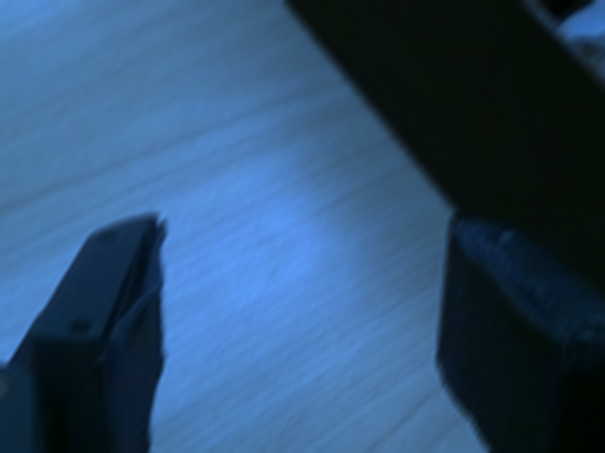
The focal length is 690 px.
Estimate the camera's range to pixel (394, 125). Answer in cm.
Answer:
19.4 centimeters
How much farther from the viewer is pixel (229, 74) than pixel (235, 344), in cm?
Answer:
3.3 centimeters
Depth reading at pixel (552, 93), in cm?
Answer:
14.4 centimeters
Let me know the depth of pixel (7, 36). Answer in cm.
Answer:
18.6 centimeters
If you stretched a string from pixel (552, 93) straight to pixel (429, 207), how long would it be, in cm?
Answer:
5.3 centimeters
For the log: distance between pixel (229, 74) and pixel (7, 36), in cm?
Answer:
6.3 centimeters
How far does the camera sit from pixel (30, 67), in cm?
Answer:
18.3 centimeters
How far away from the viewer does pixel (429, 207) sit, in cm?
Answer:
19.0 centimeters
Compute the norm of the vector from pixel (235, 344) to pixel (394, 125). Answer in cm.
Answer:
7.6 centimeters
